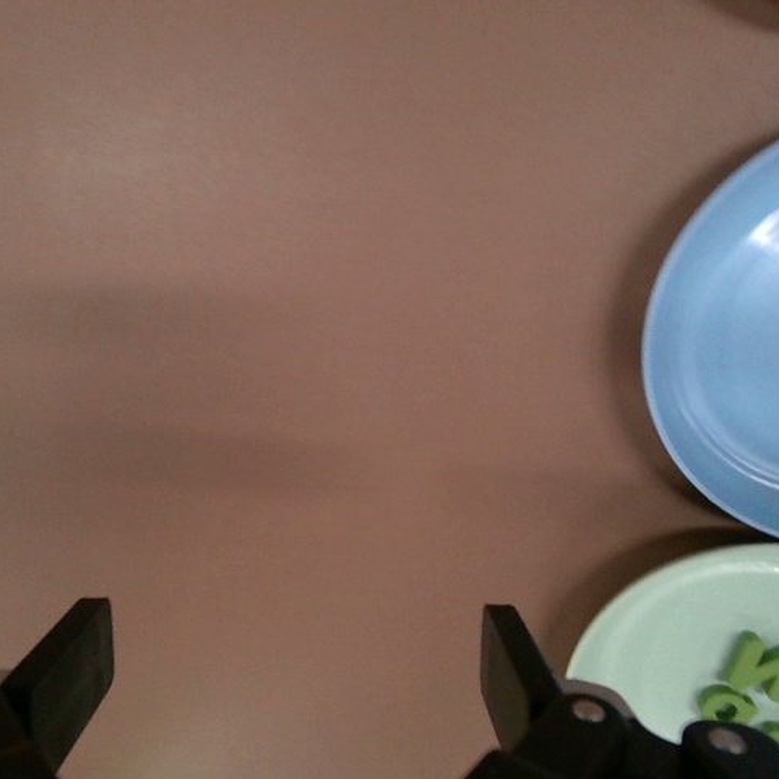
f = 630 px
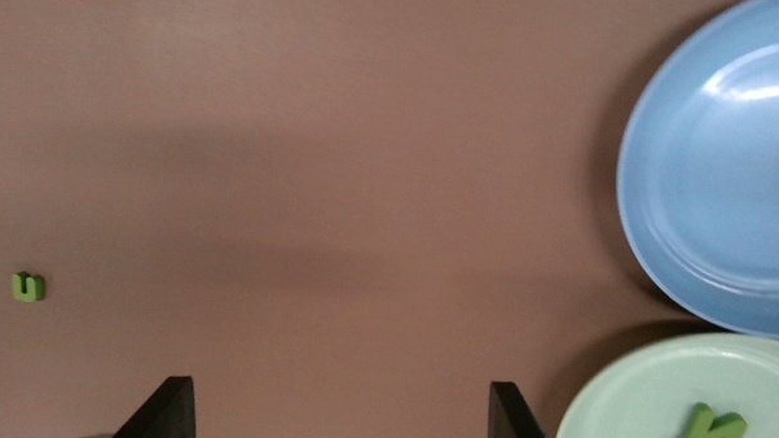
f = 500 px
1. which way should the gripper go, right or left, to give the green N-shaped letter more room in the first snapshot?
Left.
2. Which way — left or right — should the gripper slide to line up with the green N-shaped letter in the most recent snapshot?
Right.
